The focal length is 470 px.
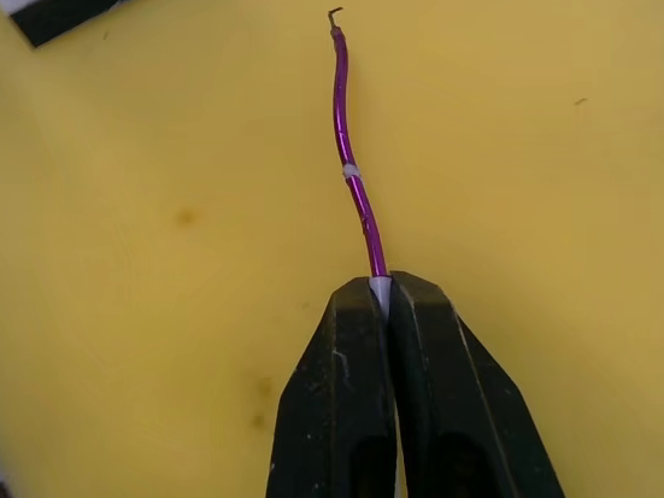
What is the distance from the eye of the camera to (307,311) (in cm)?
10.5

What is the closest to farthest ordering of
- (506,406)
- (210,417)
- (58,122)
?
(506,406), (210,417), (58,122)

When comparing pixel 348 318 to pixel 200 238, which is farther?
pixel 200 238

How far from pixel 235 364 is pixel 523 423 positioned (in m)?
0.060

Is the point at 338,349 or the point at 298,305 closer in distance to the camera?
the point at 338,349

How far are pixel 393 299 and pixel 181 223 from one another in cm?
5.5

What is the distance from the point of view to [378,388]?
0.065 m

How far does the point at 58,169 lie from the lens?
0.390 ft

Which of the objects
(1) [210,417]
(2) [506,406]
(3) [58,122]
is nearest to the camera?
(2) [506,406]

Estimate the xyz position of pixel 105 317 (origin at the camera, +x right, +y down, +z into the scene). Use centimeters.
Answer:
(-5.0, 1.5, 10.6)

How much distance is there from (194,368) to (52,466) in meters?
0.033

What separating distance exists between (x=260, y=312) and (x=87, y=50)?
0.093 m

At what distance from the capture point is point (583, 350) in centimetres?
10.2

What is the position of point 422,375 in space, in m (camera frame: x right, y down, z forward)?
(0.013, 0.018, 0.068)

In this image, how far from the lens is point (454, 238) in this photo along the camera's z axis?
0.110m

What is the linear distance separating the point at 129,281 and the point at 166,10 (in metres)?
0.083

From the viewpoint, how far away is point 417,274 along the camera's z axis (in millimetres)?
106

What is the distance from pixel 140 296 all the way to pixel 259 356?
0.031 meters

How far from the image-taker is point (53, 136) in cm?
12.2

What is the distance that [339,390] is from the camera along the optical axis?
0.065 meters

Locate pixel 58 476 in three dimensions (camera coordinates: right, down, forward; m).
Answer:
(-0.055, 0.045, 0.095)

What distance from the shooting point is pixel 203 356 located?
0.336ft
